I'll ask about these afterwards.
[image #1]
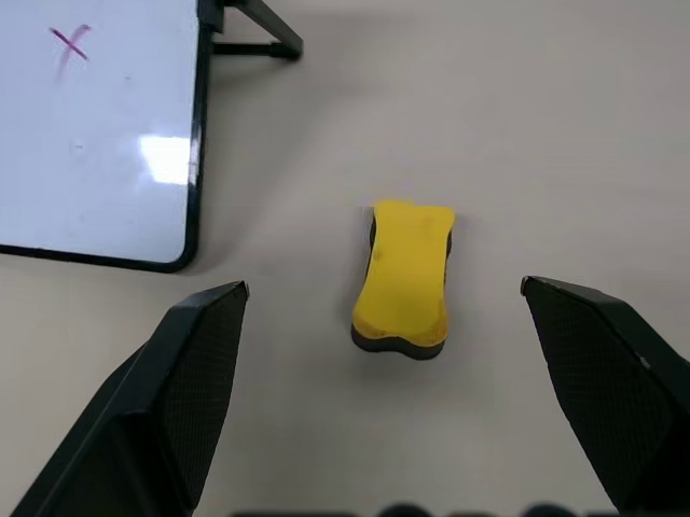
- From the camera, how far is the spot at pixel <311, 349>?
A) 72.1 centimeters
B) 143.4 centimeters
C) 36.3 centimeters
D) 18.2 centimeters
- D)
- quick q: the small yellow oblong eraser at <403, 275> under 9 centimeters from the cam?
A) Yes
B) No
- B)
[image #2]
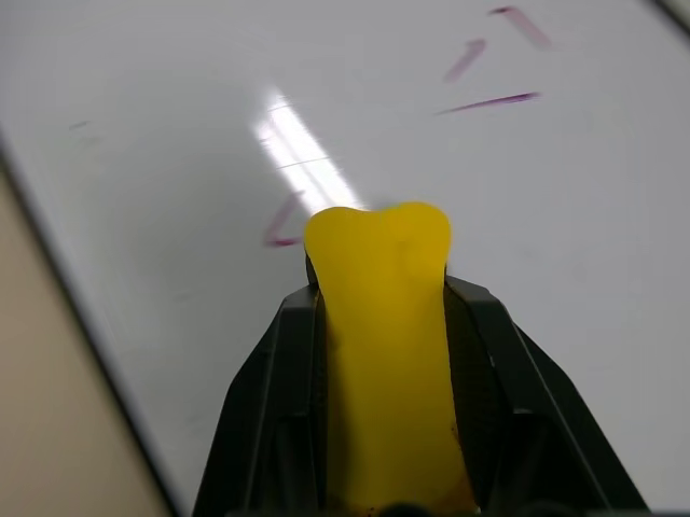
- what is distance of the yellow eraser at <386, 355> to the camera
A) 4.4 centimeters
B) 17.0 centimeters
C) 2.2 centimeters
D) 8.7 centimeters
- D)
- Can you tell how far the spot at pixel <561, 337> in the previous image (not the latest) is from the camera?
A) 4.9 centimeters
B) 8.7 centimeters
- B)
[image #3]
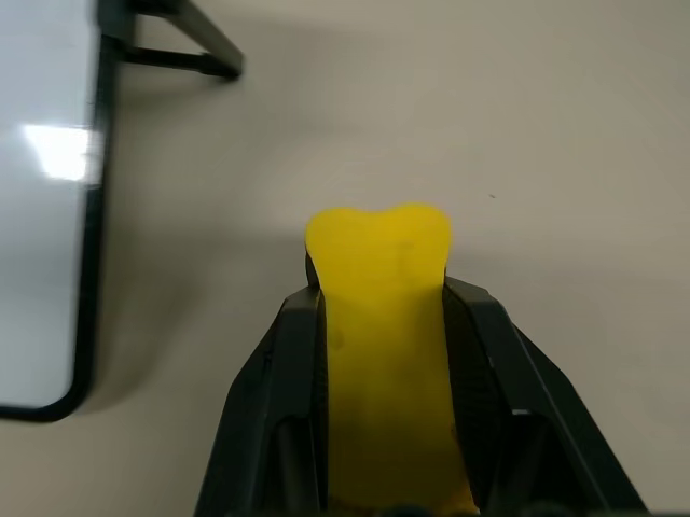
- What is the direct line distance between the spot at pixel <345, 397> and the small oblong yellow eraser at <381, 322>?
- 1.7 centimeters.
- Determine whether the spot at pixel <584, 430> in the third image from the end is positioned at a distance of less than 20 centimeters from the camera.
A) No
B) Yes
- B)
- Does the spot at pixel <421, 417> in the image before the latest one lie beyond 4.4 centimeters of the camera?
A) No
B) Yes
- B)
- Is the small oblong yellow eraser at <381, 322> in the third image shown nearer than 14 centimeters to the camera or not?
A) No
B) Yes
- B)
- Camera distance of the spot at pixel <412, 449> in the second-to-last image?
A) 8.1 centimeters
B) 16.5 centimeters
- A)
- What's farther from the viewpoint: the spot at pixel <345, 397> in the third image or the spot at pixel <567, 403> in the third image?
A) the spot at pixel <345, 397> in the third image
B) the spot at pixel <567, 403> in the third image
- A)
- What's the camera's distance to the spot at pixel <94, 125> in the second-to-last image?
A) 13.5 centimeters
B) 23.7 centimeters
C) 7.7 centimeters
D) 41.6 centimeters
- A)
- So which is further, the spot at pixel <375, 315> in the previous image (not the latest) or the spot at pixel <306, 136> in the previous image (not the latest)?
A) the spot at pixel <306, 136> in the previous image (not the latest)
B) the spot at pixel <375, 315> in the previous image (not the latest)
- A)
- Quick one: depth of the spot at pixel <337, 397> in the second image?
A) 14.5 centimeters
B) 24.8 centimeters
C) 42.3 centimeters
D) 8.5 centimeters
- D)
